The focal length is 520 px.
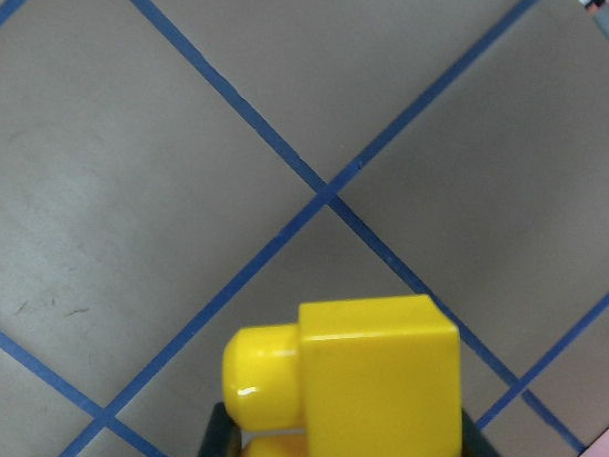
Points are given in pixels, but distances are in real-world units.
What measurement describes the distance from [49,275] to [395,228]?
10.07 inches

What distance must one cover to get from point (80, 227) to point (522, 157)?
0.336 metres

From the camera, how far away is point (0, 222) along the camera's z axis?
0.356m

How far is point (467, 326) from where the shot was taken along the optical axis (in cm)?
42.1

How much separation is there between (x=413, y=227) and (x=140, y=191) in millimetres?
206

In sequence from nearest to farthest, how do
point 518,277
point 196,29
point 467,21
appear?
point 196,29
point 467,21
point 518,277

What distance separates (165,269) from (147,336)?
53mm

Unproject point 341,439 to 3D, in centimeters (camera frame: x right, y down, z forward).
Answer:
(0.9, 5.0, 12.2)

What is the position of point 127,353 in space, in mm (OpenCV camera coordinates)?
(-133, 93, 383)

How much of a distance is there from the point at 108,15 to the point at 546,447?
1.619ft

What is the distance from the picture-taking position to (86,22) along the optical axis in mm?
344

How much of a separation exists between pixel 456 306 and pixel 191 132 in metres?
0.246

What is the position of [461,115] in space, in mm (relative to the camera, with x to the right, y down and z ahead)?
(119, -86, 392)

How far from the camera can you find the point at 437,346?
0.120m

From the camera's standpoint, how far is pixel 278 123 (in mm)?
373

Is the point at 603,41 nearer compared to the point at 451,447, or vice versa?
the point at 451,447

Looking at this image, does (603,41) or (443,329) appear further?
(603,41)

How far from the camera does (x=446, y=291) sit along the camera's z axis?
414mm

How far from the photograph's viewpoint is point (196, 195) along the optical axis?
0.371 meters

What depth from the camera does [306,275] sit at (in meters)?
0.394

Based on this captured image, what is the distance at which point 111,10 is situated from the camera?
0.345 metres

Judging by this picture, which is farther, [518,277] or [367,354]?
[518,277]

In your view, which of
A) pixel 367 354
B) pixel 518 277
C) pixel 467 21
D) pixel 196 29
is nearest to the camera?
pixel 367 354
